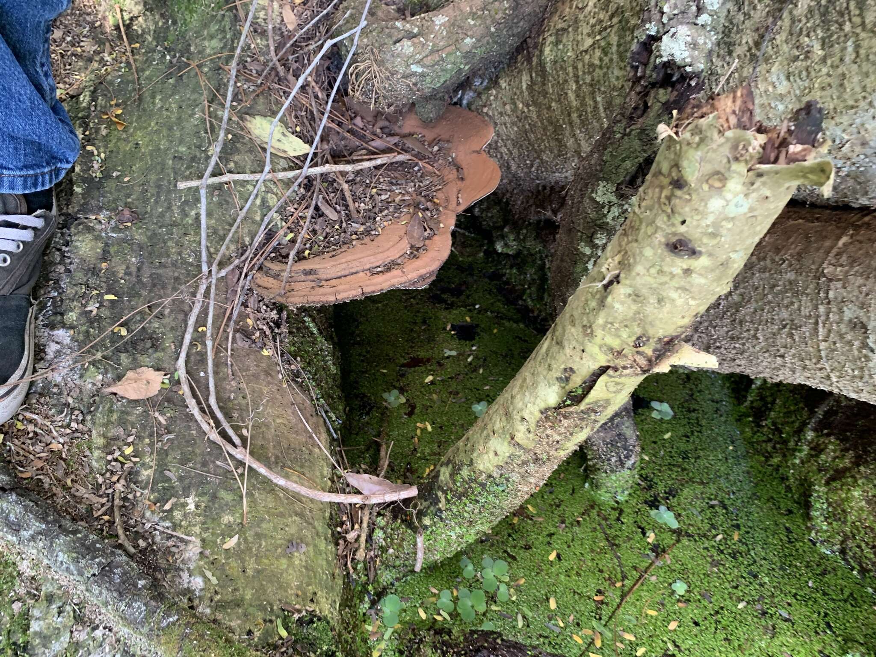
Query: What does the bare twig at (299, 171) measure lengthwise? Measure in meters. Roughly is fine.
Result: 0.23
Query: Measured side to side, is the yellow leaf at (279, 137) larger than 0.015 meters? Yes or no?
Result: yes
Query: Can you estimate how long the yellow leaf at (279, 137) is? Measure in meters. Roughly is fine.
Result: 0.07
